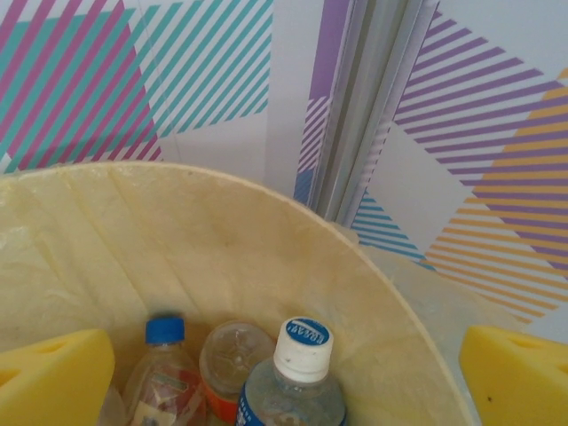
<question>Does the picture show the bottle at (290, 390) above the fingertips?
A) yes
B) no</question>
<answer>B</answer>
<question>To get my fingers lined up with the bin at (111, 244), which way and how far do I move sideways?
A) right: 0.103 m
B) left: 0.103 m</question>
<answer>B</answer>
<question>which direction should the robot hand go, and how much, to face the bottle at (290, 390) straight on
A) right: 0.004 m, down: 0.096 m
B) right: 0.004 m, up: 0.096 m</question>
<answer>A</answer>
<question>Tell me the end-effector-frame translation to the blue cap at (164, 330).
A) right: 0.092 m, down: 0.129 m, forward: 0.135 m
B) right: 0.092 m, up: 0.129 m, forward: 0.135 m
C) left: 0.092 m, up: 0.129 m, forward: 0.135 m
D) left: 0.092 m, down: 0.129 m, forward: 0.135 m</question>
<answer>D</answer>
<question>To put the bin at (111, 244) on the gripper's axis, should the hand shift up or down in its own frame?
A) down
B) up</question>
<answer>A</answer>
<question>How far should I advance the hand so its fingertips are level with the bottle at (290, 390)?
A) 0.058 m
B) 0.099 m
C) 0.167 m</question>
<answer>A</answer>
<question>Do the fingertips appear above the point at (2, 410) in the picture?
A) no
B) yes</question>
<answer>B</answer>
